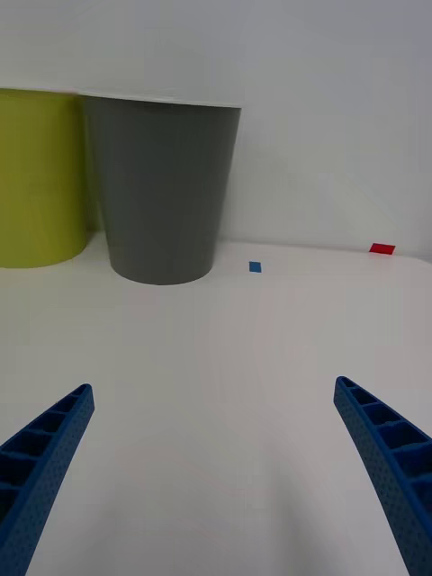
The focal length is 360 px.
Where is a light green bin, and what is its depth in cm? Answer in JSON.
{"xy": [40, 180], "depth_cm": 45.5}
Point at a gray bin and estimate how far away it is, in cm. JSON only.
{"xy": [166, 193], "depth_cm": 42.5}
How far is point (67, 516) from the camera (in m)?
0.219
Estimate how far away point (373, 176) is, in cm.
60.2
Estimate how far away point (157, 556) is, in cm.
20.4
